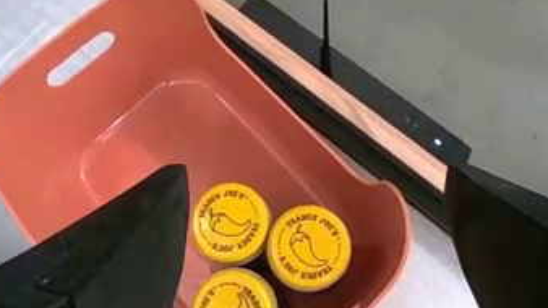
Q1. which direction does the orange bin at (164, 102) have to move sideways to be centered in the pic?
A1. Right.

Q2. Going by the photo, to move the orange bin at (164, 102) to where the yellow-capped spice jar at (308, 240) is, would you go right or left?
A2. Right.

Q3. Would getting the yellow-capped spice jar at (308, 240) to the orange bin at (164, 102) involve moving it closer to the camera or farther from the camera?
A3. Farther.

